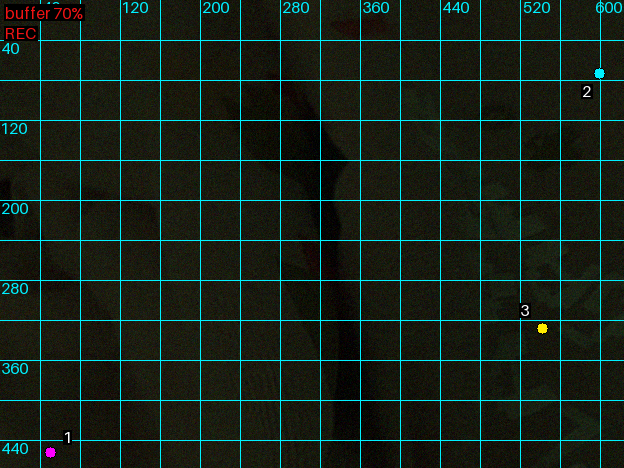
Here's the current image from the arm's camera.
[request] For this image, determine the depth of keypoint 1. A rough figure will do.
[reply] 6 in
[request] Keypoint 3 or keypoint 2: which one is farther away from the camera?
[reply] Keypoint 2
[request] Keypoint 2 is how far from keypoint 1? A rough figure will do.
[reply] 6 in
